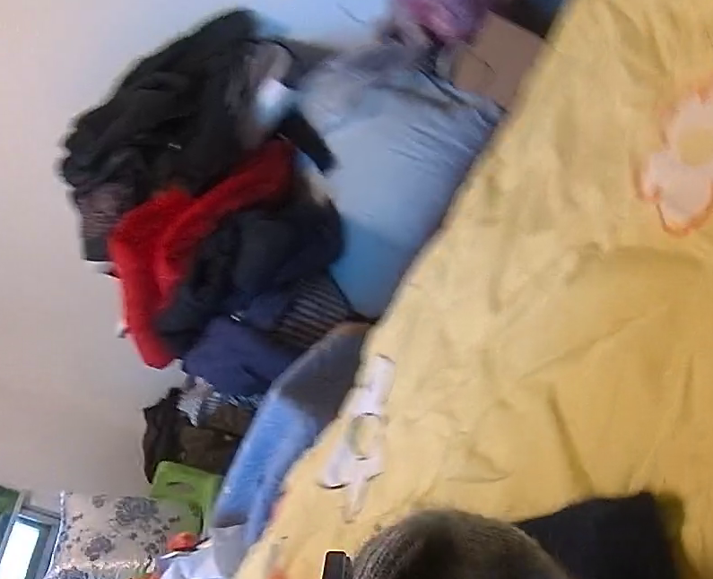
The distance from the camera to the dark cloth @ (619, 536) comes out to 0.6 feet.
The distance from the camera to the surface at (359, 149) comes out to 5.1 feet.
The distance from the camera to the surface at (33, 241) comes out to 7.6 feet.
The distance from the camera to the surface at (562, 448) comes out to 0.7 feet.
The distance from the camera to the surface at (616, 294) comes out to 0.7 feet.
The distance from the camera to the surface at (41, 214) comes out to 7.4 feet.
In camera coordinates, the surface at (65, 71) has a depth of 6.5 feet.
